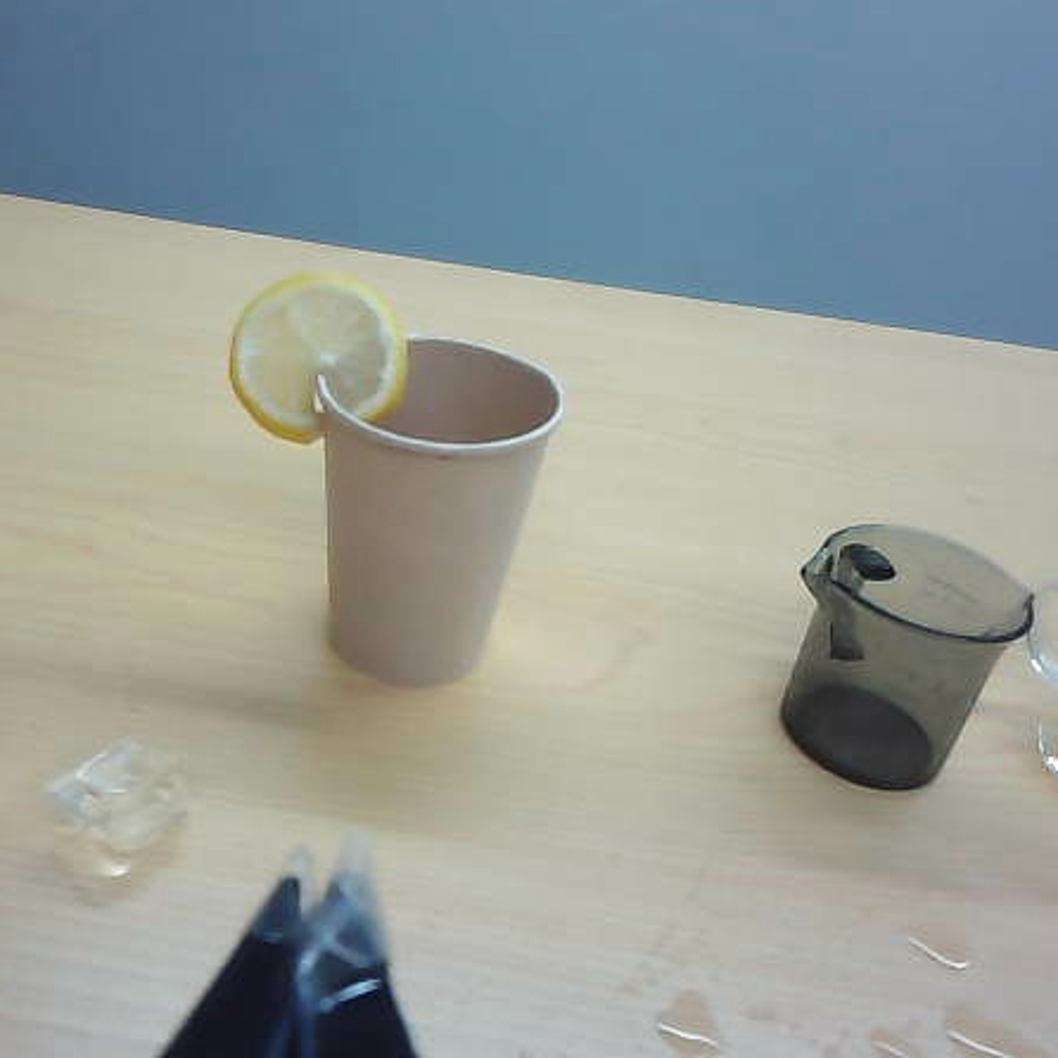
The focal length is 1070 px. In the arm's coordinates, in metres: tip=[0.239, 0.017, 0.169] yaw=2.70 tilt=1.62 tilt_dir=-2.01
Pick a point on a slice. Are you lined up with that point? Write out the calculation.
Slice: at (319, 354)
Going straight down, the gripper lands: below the picture
Error right in the picture ~ -0.019 m
Error up in the picture ~ 0.232 m
Picture right, in the arm's axes = (cos(yaw), sin(yaw)) = (cos(2.70), sin(2.70)) = (-0.904, 0.427)
Picture up, in the arm's axes = (-sin(yaw), cos(yaw)) = (-0.427, -0.904)
Move = error right * picture right + error up * picture up = -0.019 * (-0.904, 0.427) + 0.232 * (-0.427, -0.904) = (-0.082, -0.218) m
Target = tip + move = (0.239, 0.017) + (-0.082, -0.218) = (0.157, -0.201) m
Length of the move = sqrt((-0.082)**2 + (-0.218)**2) = 0.233 m
Lined up (within 0.02 m)? 0.233 >= 0.02, so no
